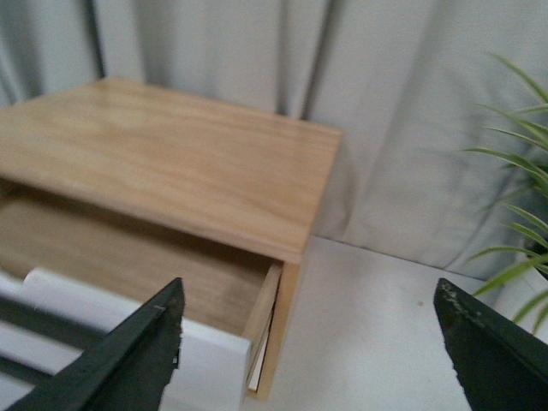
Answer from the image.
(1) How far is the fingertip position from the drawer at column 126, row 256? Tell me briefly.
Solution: 27 cm.
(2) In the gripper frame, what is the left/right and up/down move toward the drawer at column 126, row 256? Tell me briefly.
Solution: You'd move 15 cm left and 13 cm down.
